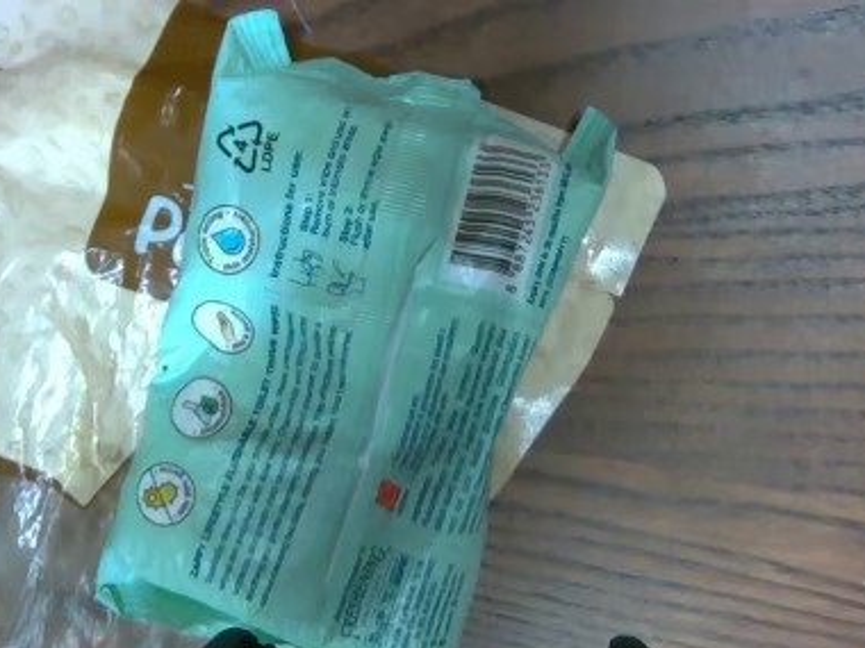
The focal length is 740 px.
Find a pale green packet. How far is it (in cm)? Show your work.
Position in the image: (388, 223)
Endpoints: (171, 306), (503, 411)
Size in the image = sqrt((503 - 171)^2 + (411 - 306)^2) = 348 px
True size: about 6.9 cm
Distance = focal length * true size / size in the image = 740 * 6.9 / 348 = 14.7 cm
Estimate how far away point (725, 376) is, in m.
0.163
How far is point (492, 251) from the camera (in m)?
0.135
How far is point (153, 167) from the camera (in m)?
0.147
